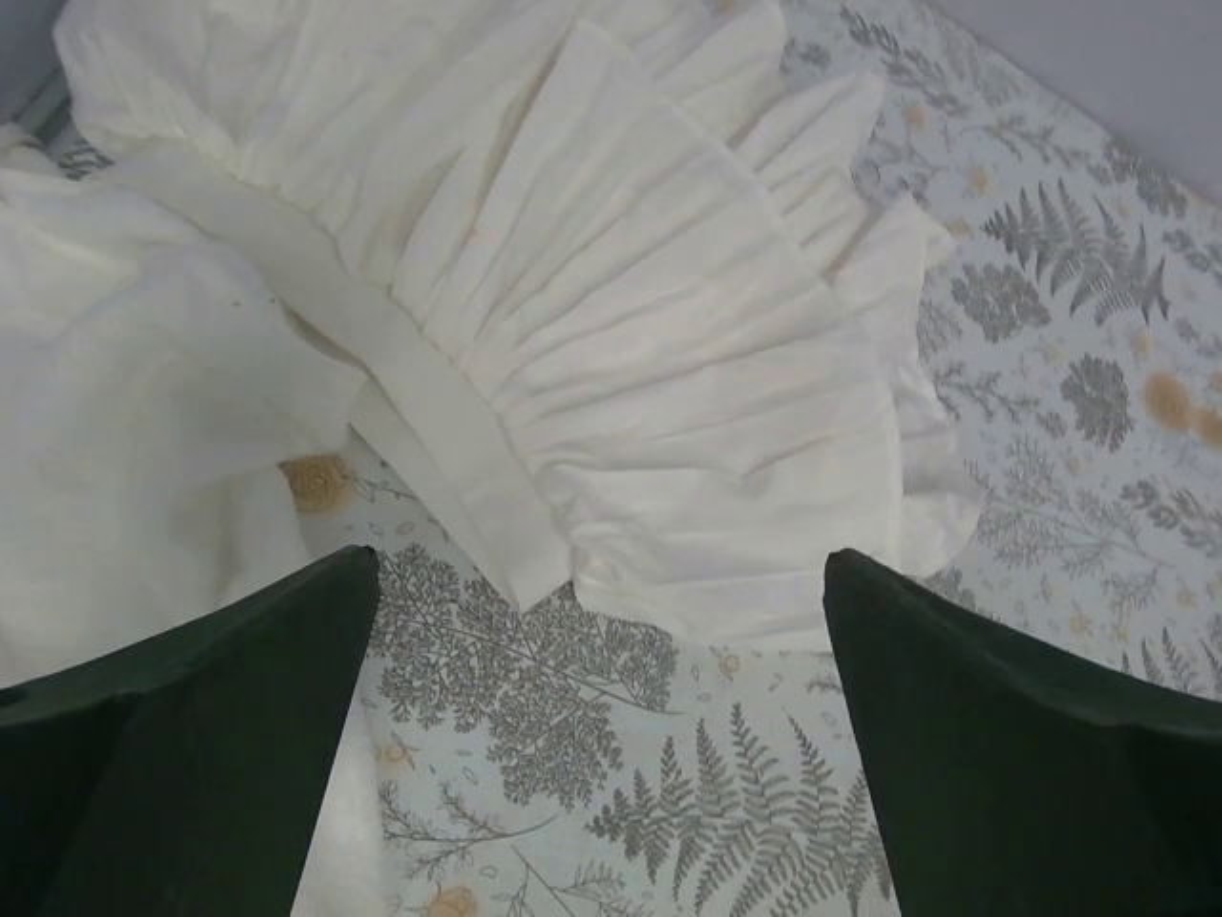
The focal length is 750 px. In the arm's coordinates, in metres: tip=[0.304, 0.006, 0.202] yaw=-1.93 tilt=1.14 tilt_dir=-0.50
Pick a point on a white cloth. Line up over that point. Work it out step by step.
White cloth: at (159, 381)
Where the gripper would land: (477, 612)
Offset right in the image ≈ -0.122 m
Offset up in the image ≈ 0.076 m
Image right, in the arm's axes = (cos(yaw), sin(yaw)) = (cos(-1.93), sin(-1.93)) = (-0.352, -0.936)
Image up, in the arm's axes = (-sin(yaw), cos(yaw)) = (0.936, -0.352)
Move = offset right × image right + offset up × image up = -0.122 × (-0.352, -0.936) + 0.076 × (0.936, -0.352) = (0.114, 0.087) m
New position = tip + move = (0.304, 0.006) + (0.114, 0.087) = (0.418, 0.093) m
Length of the move = √(0.114² + 0.087²) = 0.143 m
Lined up before moving (within 0.02 m)? 0.143 ≥ 0.02, so no
